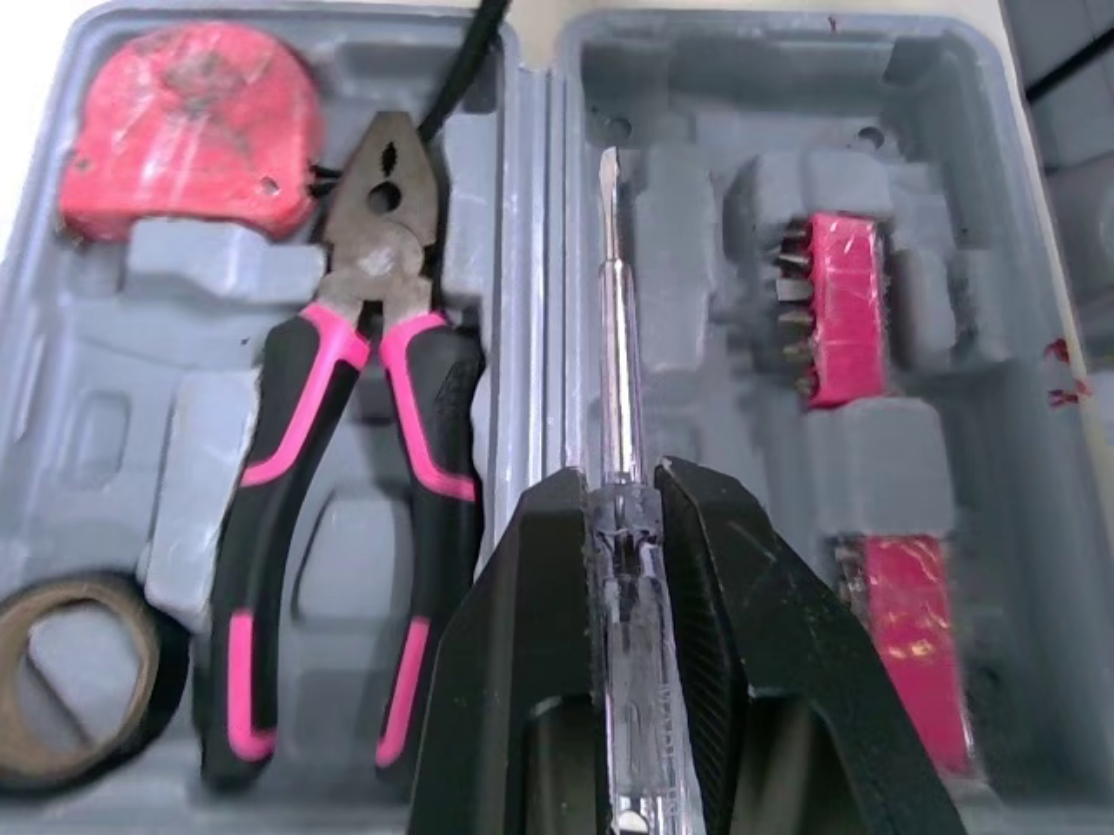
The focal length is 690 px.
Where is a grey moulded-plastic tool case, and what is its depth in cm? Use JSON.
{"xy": [752, 120], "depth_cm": 18.5}
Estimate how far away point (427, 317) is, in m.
0.156
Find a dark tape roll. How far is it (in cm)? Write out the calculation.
Position in the image: (37, 769)
Opposite edges: (94, 573), (94, 778)
Size in pixels = 778 - 573 = 205 px
True size: about 3.9 cm
Depth = focal length * true size / size in pixels = 690 * 3.9 / 205 = 13.1 cm
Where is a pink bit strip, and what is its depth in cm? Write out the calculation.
Position in the image: (342, 347)
Opposite edges: (288, 468), (341, 317)
Size in pixels = sqrt((341 - 288)^2 + (468 - 317)^2) = 160 px
True size: about 3.5 cm
Depth = focal length * true size / size in pixels = 690 * 3.5 / 160 = 15.1 cm
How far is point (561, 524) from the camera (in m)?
0.079
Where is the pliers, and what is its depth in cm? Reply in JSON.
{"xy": [380, 221], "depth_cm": 16.3}
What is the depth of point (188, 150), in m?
0.165
